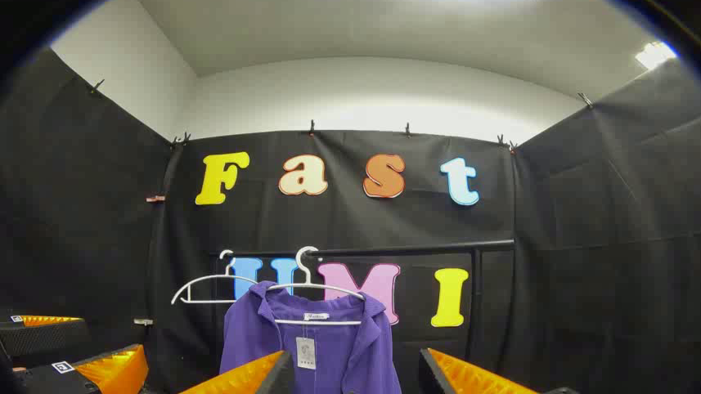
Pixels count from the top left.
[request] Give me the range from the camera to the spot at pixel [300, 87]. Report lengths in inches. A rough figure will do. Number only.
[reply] 71
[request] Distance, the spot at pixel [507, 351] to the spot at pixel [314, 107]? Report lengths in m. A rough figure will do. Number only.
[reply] 2.02
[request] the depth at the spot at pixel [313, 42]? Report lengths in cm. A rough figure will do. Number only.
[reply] 184
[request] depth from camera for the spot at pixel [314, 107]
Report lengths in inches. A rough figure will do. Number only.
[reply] 68
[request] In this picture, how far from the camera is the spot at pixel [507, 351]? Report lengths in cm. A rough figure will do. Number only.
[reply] 87
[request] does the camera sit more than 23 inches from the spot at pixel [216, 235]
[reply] yes
